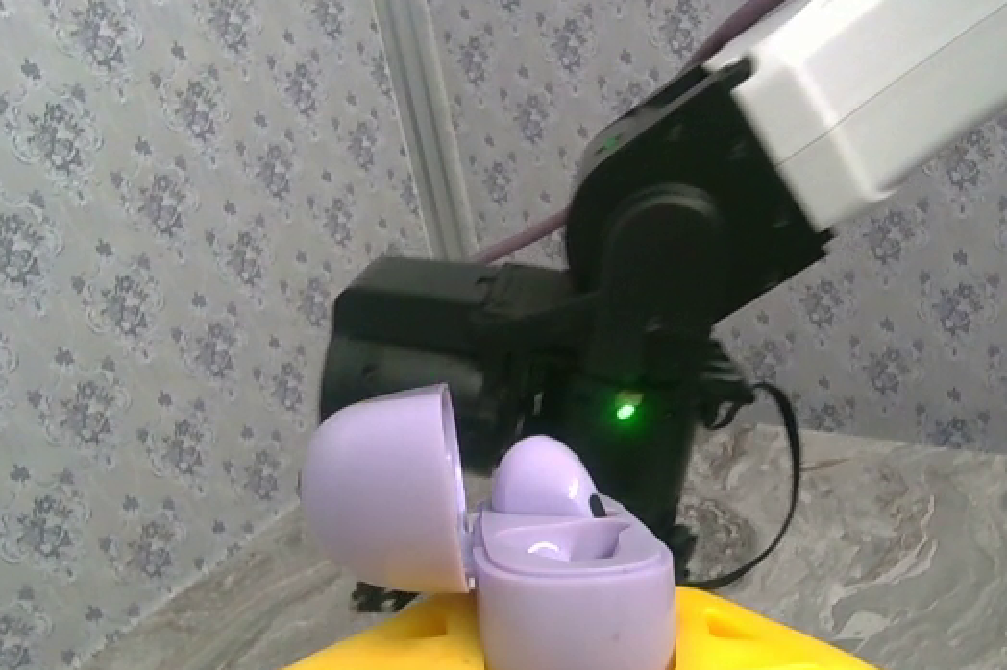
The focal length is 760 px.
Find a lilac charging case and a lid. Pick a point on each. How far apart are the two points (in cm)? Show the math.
Lilac charging case: pixel (573, 665), depth: about 6.9 cm
Lid: pixel (385, 482), depth: about 7.1 cm
Offset across the image: about 2.4 cm
Depth offset = 7.1 - 6.9 = 0.2 cm
Distance = sqrt(offset across the image^2 + depth offset^2) = sqrt(2.4^2 + 0.2^2) = 2.4 cm
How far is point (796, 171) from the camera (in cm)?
20.3
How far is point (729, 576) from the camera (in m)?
0.53
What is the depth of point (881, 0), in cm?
19.1
